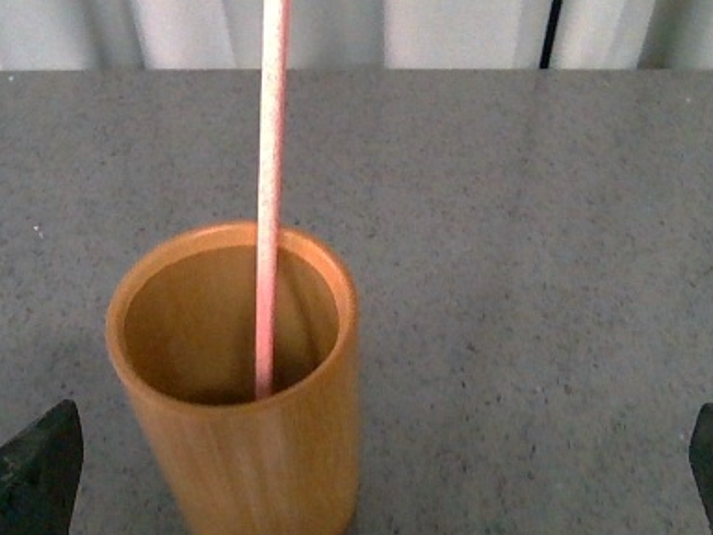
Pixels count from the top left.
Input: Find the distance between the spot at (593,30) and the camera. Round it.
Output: The z-distance from the camera to the spot at (593,30) is 55cm.
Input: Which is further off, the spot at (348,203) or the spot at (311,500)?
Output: Checking the spot at (348,203) against the spot at (311,500), the farther from the camera turns out to be the spot at (348,203).
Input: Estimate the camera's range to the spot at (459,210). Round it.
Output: The estimated depth of the spot at (459,210) from the camera is 46cm.
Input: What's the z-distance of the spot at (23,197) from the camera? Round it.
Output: Relative to the camera, the spot at (23,197) sits at a depth of 47cm.
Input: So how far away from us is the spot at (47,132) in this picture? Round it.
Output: Judging by eye, the spot at (47,132) is 52cm from the camera.
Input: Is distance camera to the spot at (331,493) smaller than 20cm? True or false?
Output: False
